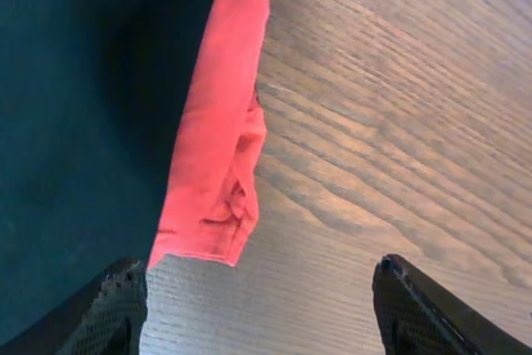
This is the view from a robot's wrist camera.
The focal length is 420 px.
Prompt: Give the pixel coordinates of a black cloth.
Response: (0, 142)

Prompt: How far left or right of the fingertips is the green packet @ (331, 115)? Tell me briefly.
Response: I don't see any green packet in this image.

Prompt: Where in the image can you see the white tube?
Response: I don't see the white tube anywhere in the frame.

